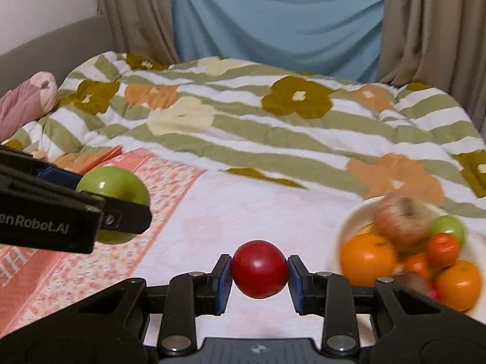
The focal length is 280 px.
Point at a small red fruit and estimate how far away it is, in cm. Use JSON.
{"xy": [260, 274], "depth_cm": 12.4}
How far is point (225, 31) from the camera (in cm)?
136.4
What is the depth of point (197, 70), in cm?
122.1
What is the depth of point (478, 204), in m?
0.599
